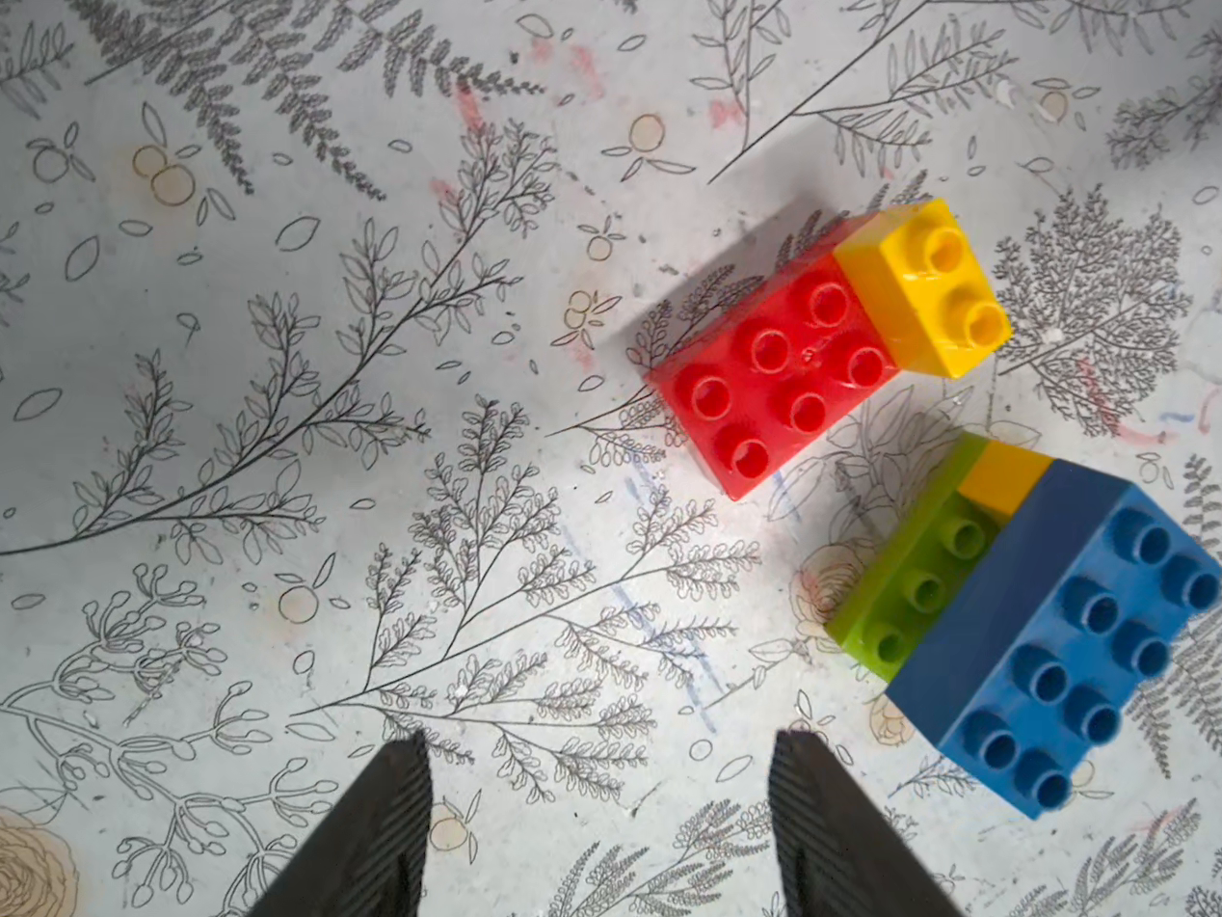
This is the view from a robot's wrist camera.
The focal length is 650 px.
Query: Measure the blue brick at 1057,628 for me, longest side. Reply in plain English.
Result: Maybe 6.3 cm.
